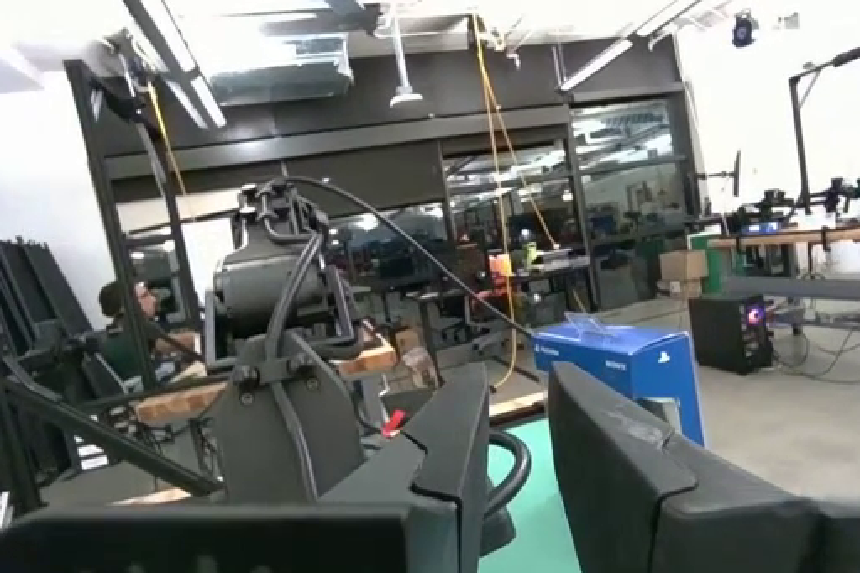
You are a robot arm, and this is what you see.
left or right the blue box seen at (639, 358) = right
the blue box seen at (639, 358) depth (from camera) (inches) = 17.7
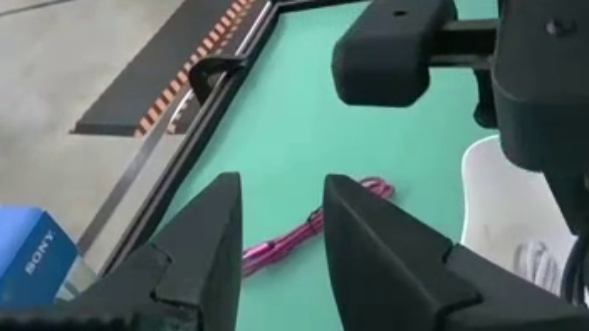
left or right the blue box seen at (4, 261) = left
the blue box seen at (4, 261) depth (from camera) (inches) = 11.4
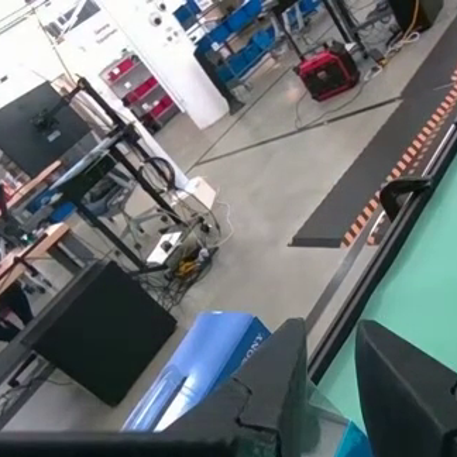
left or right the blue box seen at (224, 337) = left
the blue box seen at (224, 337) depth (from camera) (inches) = 13.0
